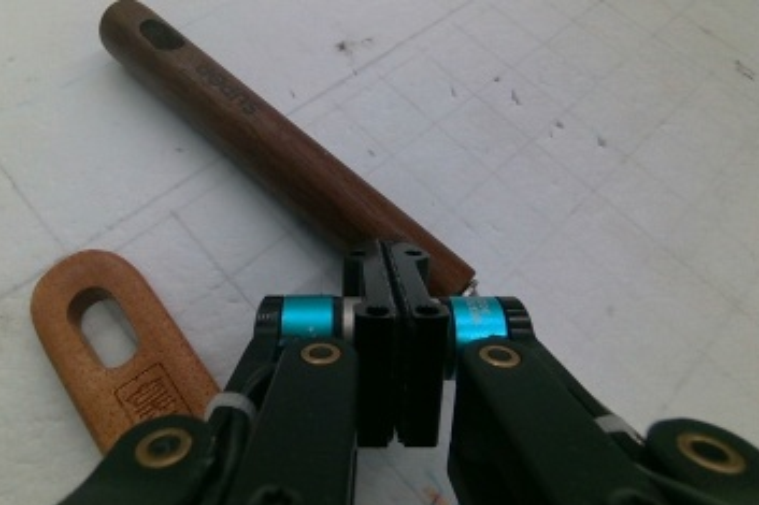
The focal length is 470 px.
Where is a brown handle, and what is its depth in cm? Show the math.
Pixel: (269, 147)
Edges: (260, 181), (300, 131)
Span in the image = sqrt((300 - 260)**2 + (181 - 131)**2) = 64 px
Actual span ~ 1.6 cm
Distance = focal length * actual span / span in the image = 470 * 1.6 / 64 = 11.8 cm
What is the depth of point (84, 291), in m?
0.104
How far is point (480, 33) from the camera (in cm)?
16.5
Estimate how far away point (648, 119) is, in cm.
15.4
